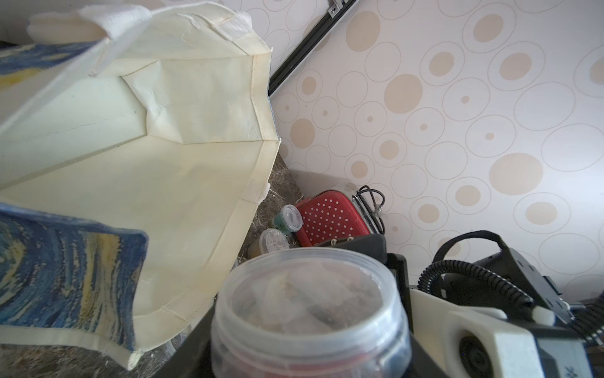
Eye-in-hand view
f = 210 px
[request] Tell me how far into the scene pixel 412,83 sits, measured from the camera. Answer in a sentence.
[reply] It's 24.6 in away.
[request] Depth of pixel 465,121 from the viewer? Answer in a sentence.
[reply] Pixel 465,121 sits about 23.0 in away.
[request] Report the depth value at pixel 262,177. Tell me briefly.
[reply] Somewhere near 13.3 in.
[request] What's the camera depth reading for pixel 287,30? Tell me briefly.
[reply] Estimated at 25.5 in.
[request] Pixel 120,284 or pixel 151,108, farther from camera? Tell me briefly.
[reply] Farther: pixel 151,108
[request] How far from the camera would you say pixel 106,245 is? Tell me briefly.
[reply] Around 5.3 in.
[request] Determine the distance from pixel 465,121 to pixel 287,30. Tell me briefly.
[reply] Roughly 22.7 in.
[request] Find the real distance, not the image one, between pixel 151,108 and pixel 262,177. Tell me briefly.
[reply] About 10.0 in apart.
